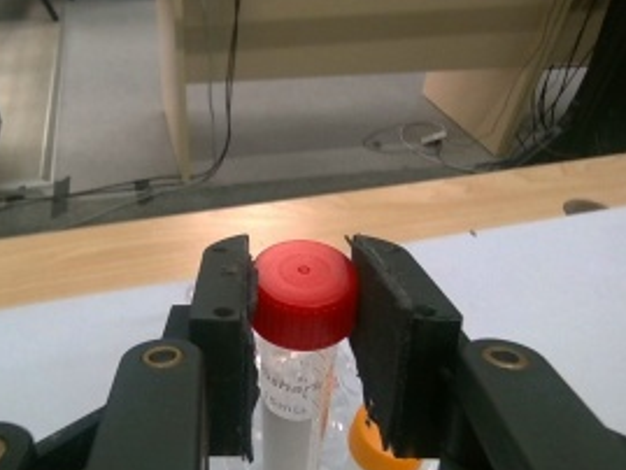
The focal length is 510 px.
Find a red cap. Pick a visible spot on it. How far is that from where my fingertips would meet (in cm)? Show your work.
Where the fingertips would meet: pixel (293, 281), depth ≈ 11.2 cm
Red cap: pixel (308, 278), depth ≈ 10.0 cm
Ahead = object depth − fingertip depth = 10.0 − 11.2 = -1.2 cm
Right of the fingertips ≈ 0.2 cm
Down from the fingertips ≈ -0.1 cm
Straight-line distance = √(ahead² + right² + down²) = √((-1.2)² + 0.2² + (-0.1)²) = 1.2 cm
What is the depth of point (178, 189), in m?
1.63
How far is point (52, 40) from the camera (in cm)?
259.3
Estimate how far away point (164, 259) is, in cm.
39.3
